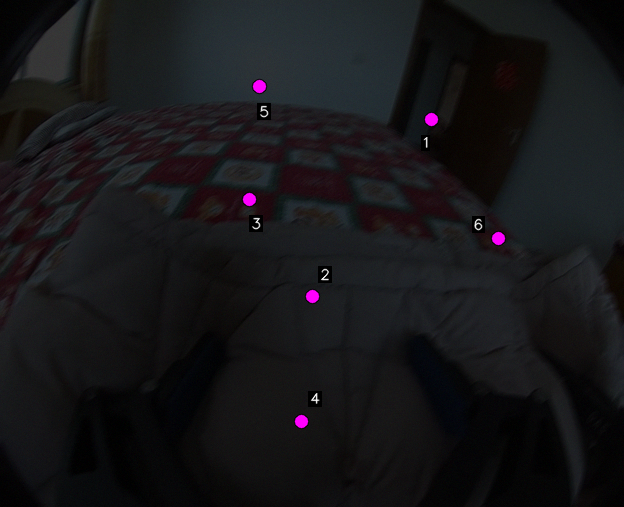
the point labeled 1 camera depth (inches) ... 119.4
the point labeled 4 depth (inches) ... 3.1
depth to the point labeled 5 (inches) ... 57.3
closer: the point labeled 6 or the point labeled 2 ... point labeled 2
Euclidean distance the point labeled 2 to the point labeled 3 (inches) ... 6.6
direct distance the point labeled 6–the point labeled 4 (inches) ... 16.3
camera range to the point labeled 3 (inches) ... 9.7
